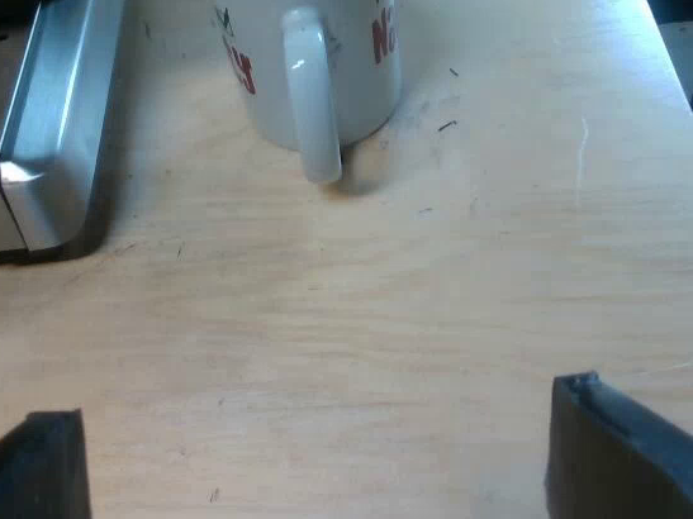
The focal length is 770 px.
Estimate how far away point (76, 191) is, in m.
0.349
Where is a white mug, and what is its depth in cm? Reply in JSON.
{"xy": [313, 47], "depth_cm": 30.3}
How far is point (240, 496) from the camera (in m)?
0.287
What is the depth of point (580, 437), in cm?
9.7
